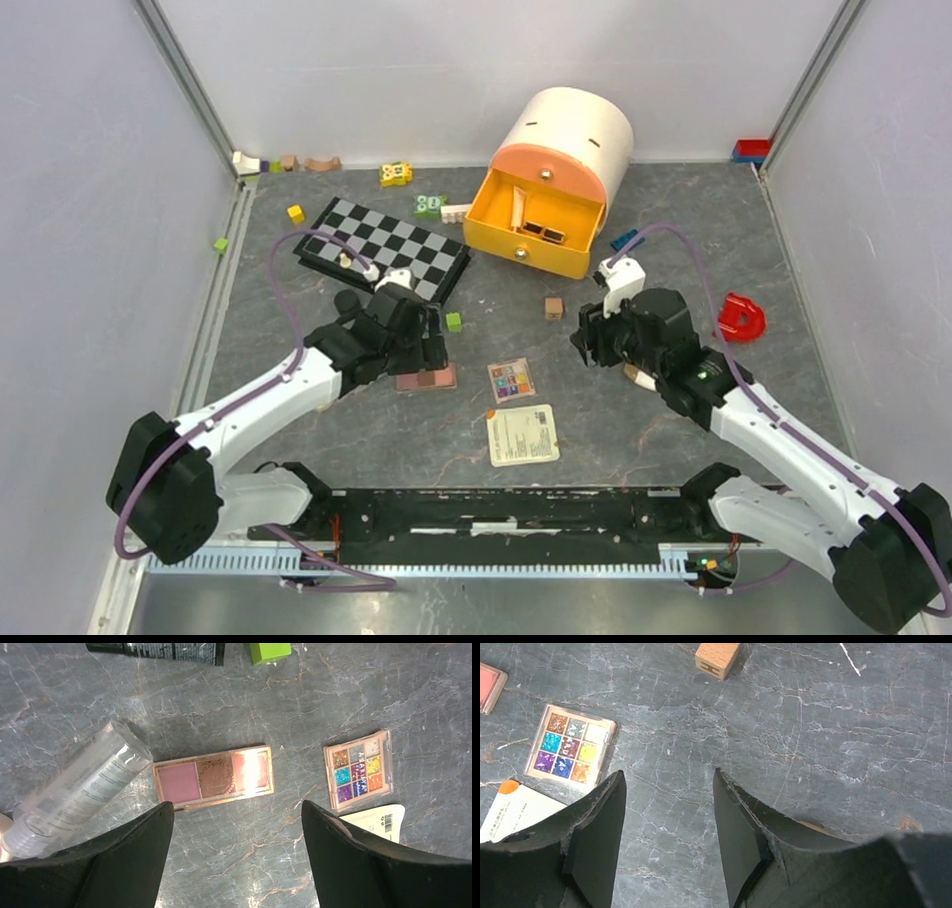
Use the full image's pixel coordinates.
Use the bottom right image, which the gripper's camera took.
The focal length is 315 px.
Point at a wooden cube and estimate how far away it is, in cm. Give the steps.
Pixel: (718, 652)
Edges: (700, 644), (734, 661)
Apparent size = √((734 − 700)² + (661 − 644)²) = 38 px
Real size ≈ 3.3 cm
Distance = focal length × real size / apparent size = 315 × 3.3 / 38 = 27.4 cm
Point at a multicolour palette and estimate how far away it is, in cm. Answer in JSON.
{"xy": [571, 747], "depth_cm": 29.6}
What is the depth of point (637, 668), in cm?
30.6
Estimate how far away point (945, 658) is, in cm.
27.7
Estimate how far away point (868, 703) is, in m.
0.278
